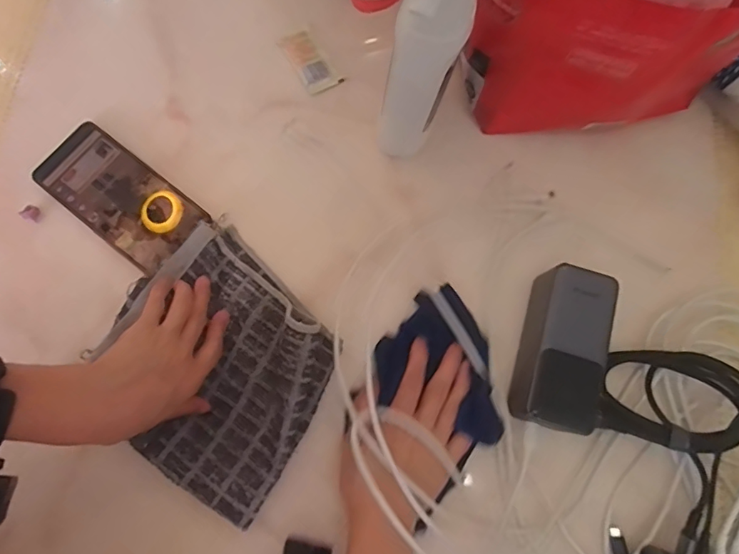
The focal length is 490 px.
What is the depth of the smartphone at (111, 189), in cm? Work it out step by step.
Edge pixels: (57, 147), (179, 247)
Actual size across the line of sight ~ 14.7 cm
Size in pixels = sqrt((179 - 57)**2 + (247 - 147)**2) = 158 px
Depth = focal length * actual size / size in pixels = 490 * 14.7 / 158 = 45.6 cm
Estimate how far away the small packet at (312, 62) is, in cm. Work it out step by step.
Edge pixels: (286, 35), (329, 89)
Actual size across the line of sight ~ 7.0 cm
Size in pixels = sqrt((329 - 286)**2 + (89 - 35)**2) = 69 px
Depth = focal length * actual size / size in pixels = 490 * 7.0 / 69 = 49.7 cm
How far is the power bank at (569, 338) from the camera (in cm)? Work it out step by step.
Edge pixels: (581, 267), (549, 428)
Actual size across the line of sight ~ 13.5 cm
Size in pixels = sqrt((581 - 549)**2 + (428 - 267)**2) = 164 px
Depth = focal length * actual size / size in pixels = 490 * 13.5 / 164 = 40.3 cm
